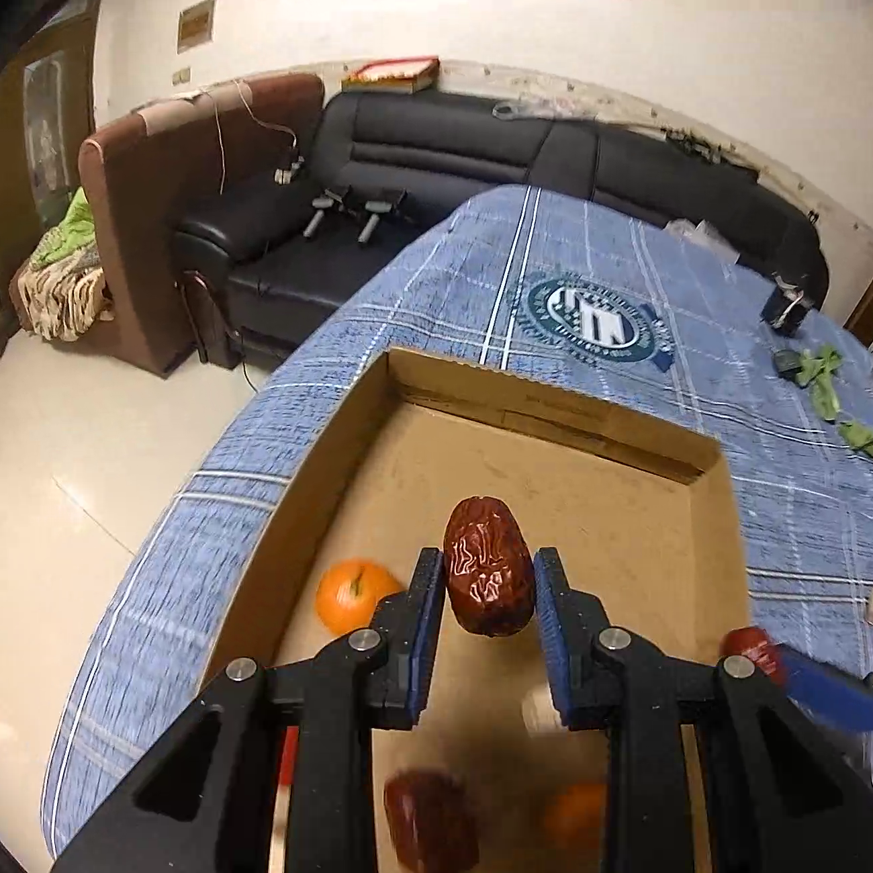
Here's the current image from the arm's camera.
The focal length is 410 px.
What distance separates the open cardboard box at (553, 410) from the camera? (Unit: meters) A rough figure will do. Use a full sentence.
From the viewpoint of this photo, the open cardboard box at (553, 410) is 0.22 m away.
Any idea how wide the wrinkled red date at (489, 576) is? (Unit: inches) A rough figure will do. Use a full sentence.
The wrinkled red date at (489, 576) is roughly 1 in across.
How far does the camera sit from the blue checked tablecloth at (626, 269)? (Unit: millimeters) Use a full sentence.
Along the camera's viewing axis, the blue checked tablecloth at (626, 269) is 424 mm out.
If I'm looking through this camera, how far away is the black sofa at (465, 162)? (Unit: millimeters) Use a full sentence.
The range from the camera to the black sofa at (465, 162) is 1051 mm.
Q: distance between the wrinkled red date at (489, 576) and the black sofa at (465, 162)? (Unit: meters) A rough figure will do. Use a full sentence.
The 3D distance between the wrinkled red date at (489, 576) and the black sofa at (465, 162) comes to 1.33 m.
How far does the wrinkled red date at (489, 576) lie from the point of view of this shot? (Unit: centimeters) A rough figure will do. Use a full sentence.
In camera coordinates, the wrinkled red date at (489, 576) has a depth of 11 cm.
